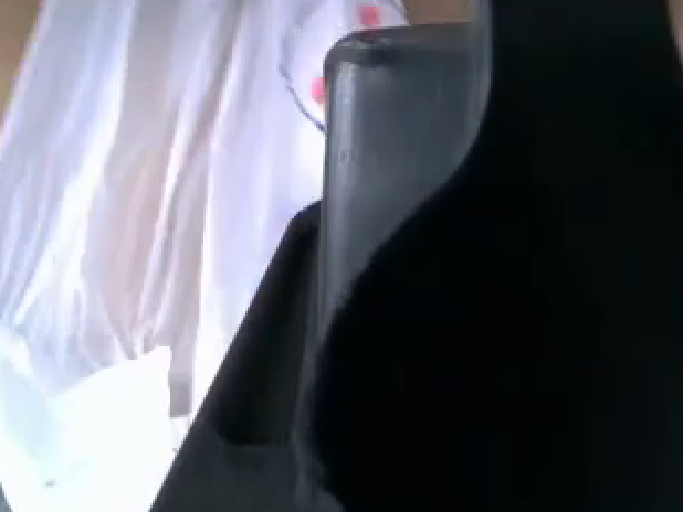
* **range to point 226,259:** 40 centimeters
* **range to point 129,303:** 43 centimeters
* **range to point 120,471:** 33 centimeters
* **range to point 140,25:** 40 centimeters
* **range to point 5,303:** 38 centimeters
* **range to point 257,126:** 40 centimeters
